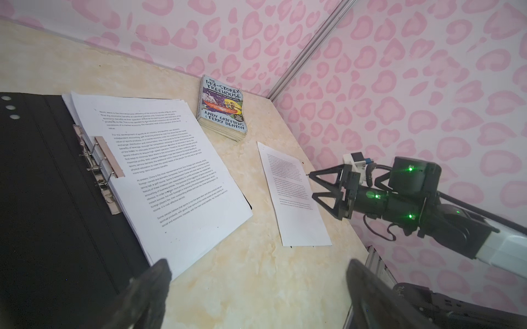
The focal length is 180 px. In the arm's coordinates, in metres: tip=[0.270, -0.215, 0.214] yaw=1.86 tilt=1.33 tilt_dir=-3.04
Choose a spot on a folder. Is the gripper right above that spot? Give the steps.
Folder: pixel (42, 184)
Where the gripper would land: (143, 324)
Gap right in the picture ≈ -0.159 m
Gap up in the picture ≈ 0.111 m
Picture right, in the arm's axes = (cos(yaw), sin(yaw)) = (cos(1.86), sin(1.86)) = (-0.285, 0.958)
Picture up, in the arm's axes = (-sin(yaw), cos(yaw)) = (-0.958, -0.285)
Move = gap right * picture right + gap up * picture up = -0.159 * (-0.285, 0.958) + 0.111 * (-0.958, -0.285) = (-0.061, -0.184) m
Target = tip + move = (0.270, -0.215) + (-0.061, -0.184) = (0.209, -0.399) m
Length of the move = sqrt((-0.061)^2 + (-0.184)^2) = 0.194 m
Lined up (within 0.02 m)? 0.194 >= 0.02, so no
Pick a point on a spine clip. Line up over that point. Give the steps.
Spine clip: pixel (108, 157)
Where the gripper would land: (143, 324)
Gap right in the picture ≈ -0.119 m
Gap up in the picture ≈ 0.162 m
Picture right, in the arm's axes = (cos(yaw), sin(yaw)) = (cos(1.86), sin(1.86)) = (-0.285, 0.958)
Picture up, in the arm's axes = (-sin(yaw), cos(yaw)) = (-0.958, -0.285)
Move = gap right * picture right + gap up * picture up = -0.119 * (-0.285, 0.958) + 0.162 * (-0.958, -0.285) = (-0.121, -0.160) m
Target = tip + move = (0.270, -0.215) + (-0.121, -0.160) = (0.149, -0.375) m
Length of the move = sqrt((-0.121)^2 + (-0.160)^2) = 0.201 m
Lined up before the move (within 0.02 m)? 0.201 >= 0.02, so no
